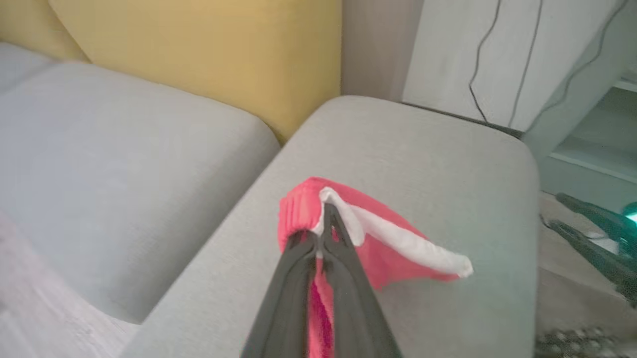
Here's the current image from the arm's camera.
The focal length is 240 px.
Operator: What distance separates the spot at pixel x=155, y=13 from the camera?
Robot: 65.0cm
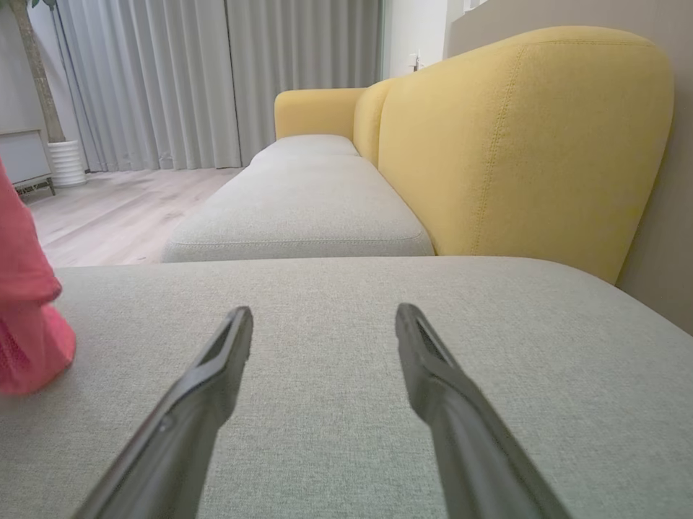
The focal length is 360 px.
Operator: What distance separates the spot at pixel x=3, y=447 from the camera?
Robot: 19.6cm
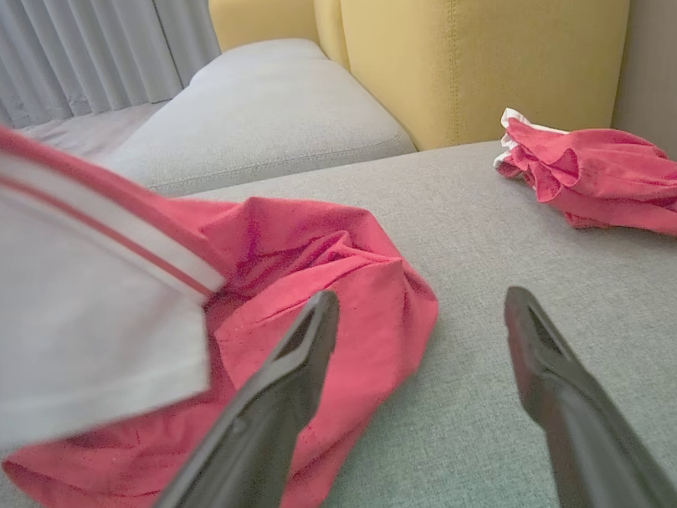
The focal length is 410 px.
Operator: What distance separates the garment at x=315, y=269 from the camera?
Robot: 20.8cm
